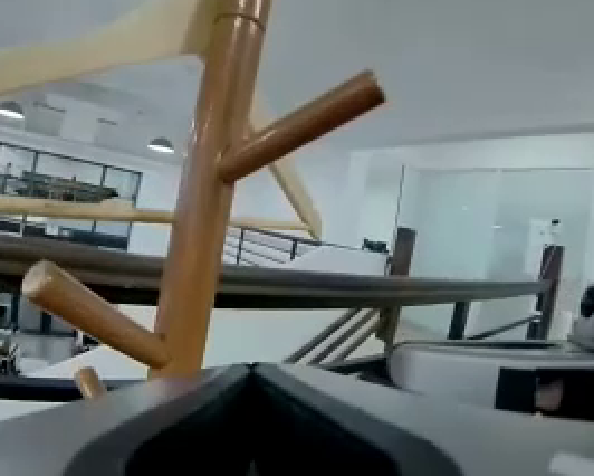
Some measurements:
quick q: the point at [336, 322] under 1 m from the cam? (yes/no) no
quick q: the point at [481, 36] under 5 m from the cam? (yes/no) yes
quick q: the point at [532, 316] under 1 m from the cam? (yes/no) no
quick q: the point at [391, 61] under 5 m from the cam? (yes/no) yes
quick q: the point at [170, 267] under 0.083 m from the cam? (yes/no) no
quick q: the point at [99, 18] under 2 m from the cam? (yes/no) no
